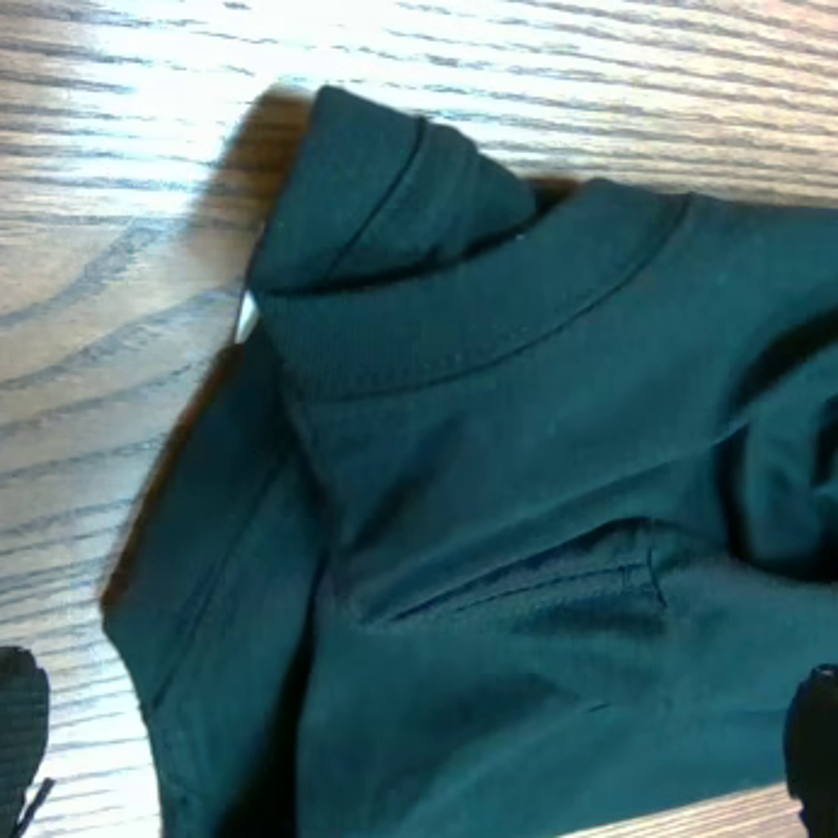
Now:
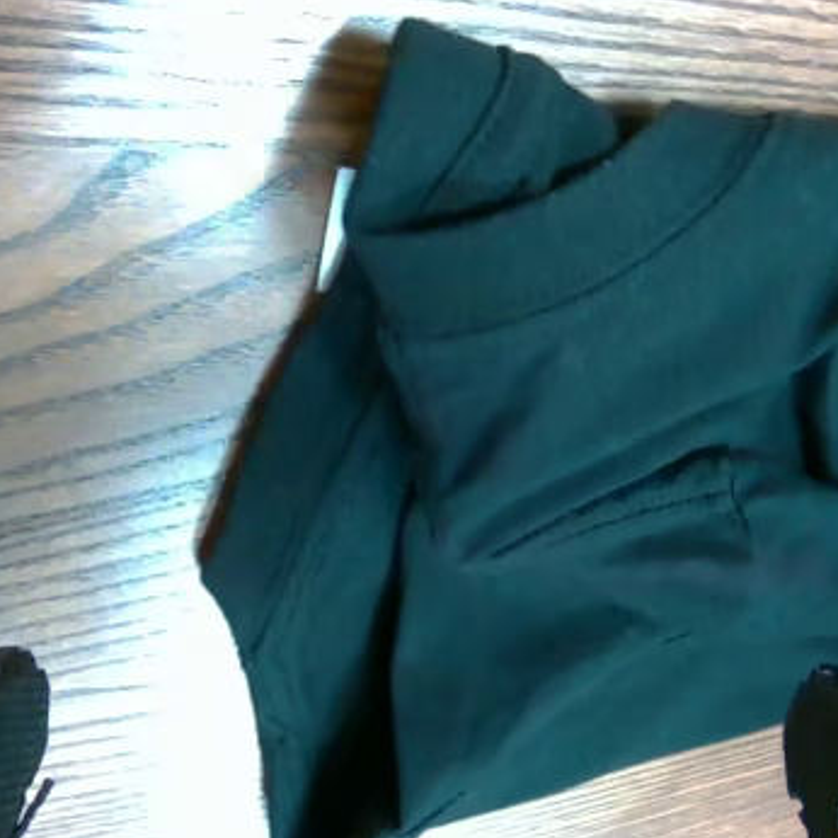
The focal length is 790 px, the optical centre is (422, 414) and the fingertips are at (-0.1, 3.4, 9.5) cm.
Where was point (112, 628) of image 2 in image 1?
[100, 683]
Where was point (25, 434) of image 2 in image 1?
[27, 494]
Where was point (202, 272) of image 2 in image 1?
[203, 341]
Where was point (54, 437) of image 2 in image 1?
[56, 497]
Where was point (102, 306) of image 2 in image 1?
[107, 373]
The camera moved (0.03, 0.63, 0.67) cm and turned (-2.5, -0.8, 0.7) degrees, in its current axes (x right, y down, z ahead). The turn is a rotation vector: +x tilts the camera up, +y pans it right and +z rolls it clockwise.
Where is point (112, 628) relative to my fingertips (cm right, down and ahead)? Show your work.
Match in image 1: (100, 683)
Lens distortion: small
Corrected for the turn = (100, 683) rotated by (2.5, 0.8, -0.7) degrees = (120, 647)
Disparity in y = 647 − 628 = 19 px
Pixels from centre = 647 − 414 = 233 px
Depth = (focal length × move down − pixels from centre × move ahead) ÷ disparity = (790 × 0.63 − 233 × 0.67) ÷ 19 = (497.7 − 156.11) ÷ 19 = 341.59 ÷ 19 = 18.0 cm
Right of the camera = (x − centre x) × depth ÷ focal length = (112 − 422) × 18.0 ÷ 790 = -7.1 cm
Down from the camera = (y − centre y) × depth ÷ focal length = (628 − 414) × 18.0 ÷ 790 = 4.9 cm
From the fingertips = (right, down, depth) − fingertips = (-7.1, 4.9, 18.0) − (-0.1, 3.4, 9.5) = (-7.0, 1.5, 8.5) cm
Between the fingers? no
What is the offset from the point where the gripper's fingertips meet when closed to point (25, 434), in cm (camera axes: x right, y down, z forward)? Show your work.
Match in image 1: (27, 494)
Lens distortion: small
Corrected for the turn = (27, 494) rotated by (2.5, 0.8, -0.7) degrees = (43, 464)
Disparity in y = 464 − 434 = 30 px
Pixels from centre = 464 − 414 = 50 px
Depth = (focal length × move down − pixels from centre × move ahead) ÷ disparity = (790 × 0.63 − 50 × 0.67) ÷ 30 = (497.7 − 33.5) ÷ 30 = 464.2 ÷ 30 = 15.5 cm
Right of the camera = (x − centre x) × depth ÷ focal length = (25 − 422) × 15.5 ÷ 790 = -7.8 cm
Down from the camera = (y − centre y) × depth ÷ focal length = (434 − 414) × 15.5 ÷ 790 = 0.4 cm
From the fingertips = (right, down, depth) − fingertips = (-7.8, 0.4, 15.5) − (-0.1, 3.4, 9.5) = (-7.7, -3.0, 6.0) cm
Between the fingers? no
